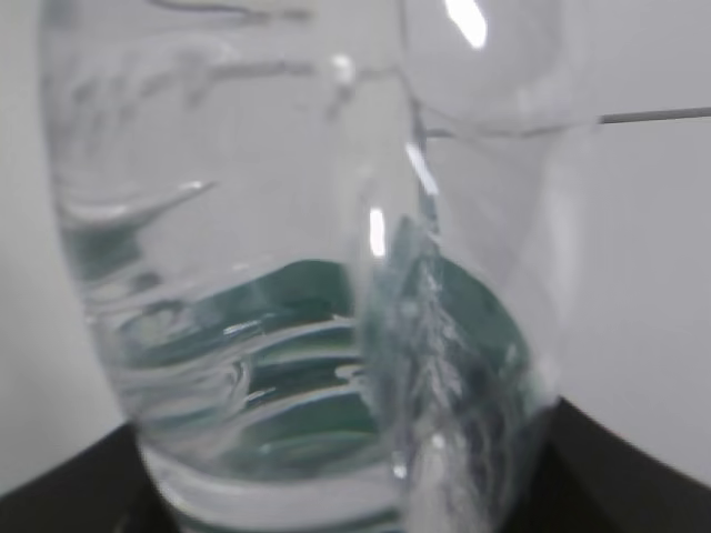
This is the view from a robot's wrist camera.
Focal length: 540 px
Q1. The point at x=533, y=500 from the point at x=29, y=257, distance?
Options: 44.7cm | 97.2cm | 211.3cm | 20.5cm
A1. 20.5cm

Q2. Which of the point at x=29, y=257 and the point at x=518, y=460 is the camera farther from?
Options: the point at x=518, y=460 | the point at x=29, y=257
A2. the point at x=29, y=257

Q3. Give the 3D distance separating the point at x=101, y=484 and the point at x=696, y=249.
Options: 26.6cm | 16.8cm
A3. 26.6cm

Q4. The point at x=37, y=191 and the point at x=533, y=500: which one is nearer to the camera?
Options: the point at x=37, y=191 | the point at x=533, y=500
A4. the point at x=533, y=500

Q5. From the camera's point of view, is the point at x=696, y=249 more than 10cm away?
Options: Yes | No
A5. Yes

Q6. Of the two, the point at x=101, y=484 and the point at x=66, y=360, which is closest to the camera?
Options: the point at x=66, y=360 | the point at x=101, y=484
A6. the point at x=101, y=484

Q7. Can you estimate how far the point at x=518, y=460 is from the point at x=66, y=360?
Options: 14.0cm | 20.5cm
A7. 20.5cm

